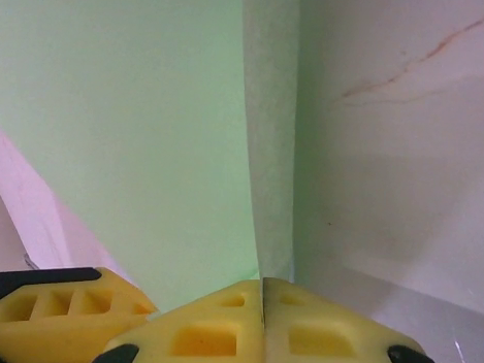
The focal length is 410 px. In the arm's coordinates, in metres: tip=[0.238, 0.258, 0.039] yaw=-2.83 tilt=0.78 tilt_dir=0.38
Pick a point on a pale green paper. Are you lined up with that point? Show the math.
Pale green paper: pixel (87, 22)
Going straight down, the gripper lands at: (335, 243)
Error right in the picture ≈ -0.115 m
Error up in the picture ≈ 0.043 m
Picture right, in the arm's axes = (cos(yaw), sin(yaw)) = (cos(-2.83), sin(-2.83)) = (-0.952, -0.307)
Picture up, in the arm's axes = (-sin(yaw), cos(yaw)) = (0.307, -0.952)
Move = error right × picture right + error up × picture up = -0.115 × (-0.952, -0.307) + 0.043 × (0.307, -0.952) = (0.123, -0.006) m
Goal = tip + move = (0.238, 0.258) + (0.123, -0.006) = (0.361, 0.252) m
Length of the move = √(0.123² + (-0.006)²) = 0.123 m
Lined up (within 0.02 m)? 0.123 ≥ 0.02, so no
